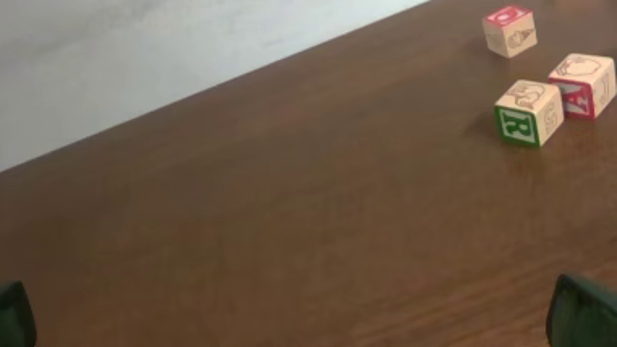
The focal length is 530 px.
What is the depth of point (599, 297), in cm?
8.1
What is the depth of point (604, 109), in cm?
35.2
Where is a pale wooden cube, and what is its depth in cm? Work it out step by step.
Pixel: (582, 77)
Opposite edges: (582, 54), (582, 117)
Apparent size = 117 - 54 = 63 px
True size ≈ 4.3 cm
Depth = focal length × true size / apparent size = 530 × 4.3 / 63 = 36.2 cm
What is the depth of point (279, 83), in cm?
57.7
